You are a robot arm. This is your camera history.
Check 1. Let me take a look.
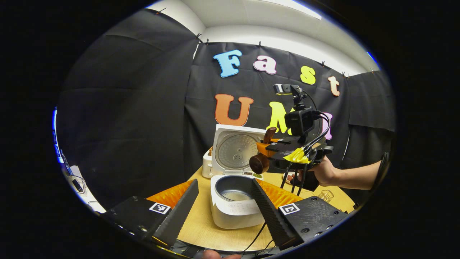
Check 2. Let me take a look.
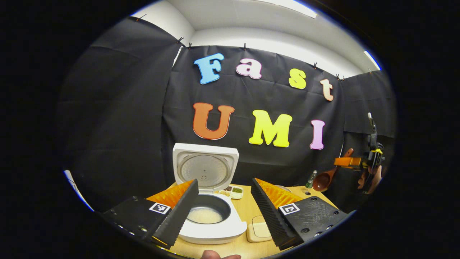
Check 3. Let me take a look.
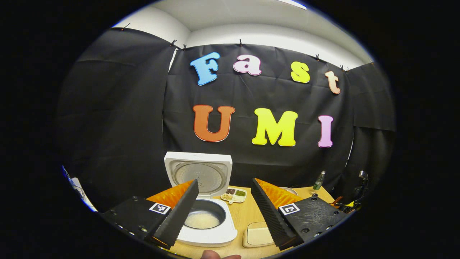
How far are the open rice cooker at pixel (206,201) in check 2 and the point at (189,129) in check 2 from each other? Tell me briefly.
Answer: Roughly 22.7 in.
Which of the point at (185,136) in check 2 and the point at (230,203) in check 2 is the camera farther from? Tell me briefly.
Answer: That would be the point at (185,136) in check 2.
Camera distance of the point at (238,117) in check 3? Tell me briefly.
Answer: Around 30.9 in.
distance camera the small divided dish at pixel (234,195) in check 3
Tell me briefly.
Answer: It's about 23.7 in away.
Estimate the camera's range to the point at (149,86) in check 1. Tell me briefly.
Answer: The depth is 21.5 in.
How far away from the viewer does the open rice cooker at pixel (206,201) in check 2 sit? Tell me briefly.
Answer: Depth: 16.4 in.
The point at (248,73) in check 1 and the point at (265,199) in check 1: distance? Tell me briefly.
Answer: Best guess: 38.7 in.
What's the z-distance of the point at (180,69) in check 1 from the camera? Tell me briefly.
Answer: 28.0 in.
